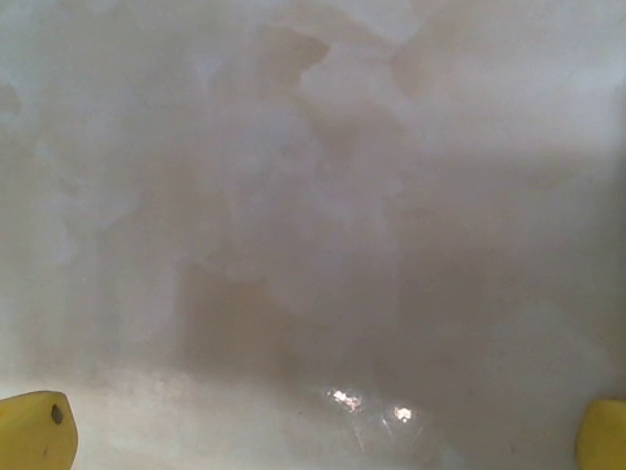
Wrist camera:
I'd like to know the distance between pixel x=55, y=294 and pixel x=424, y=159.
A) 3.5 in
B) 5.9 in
A
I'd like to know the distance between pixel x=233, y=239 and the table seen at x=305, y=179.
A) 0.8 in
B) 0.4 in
A
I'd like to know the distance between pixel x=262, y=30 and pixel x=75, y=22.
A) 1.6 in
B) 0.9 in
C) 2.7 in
A
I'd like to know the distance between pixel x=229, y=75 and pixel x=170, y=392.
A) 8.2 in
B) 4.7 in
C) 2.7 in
C
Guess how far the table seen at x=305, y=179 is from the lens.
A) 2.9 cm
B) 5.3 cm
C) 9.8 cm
C
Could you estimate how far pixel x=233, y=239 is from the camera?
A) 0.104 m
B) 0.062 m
A
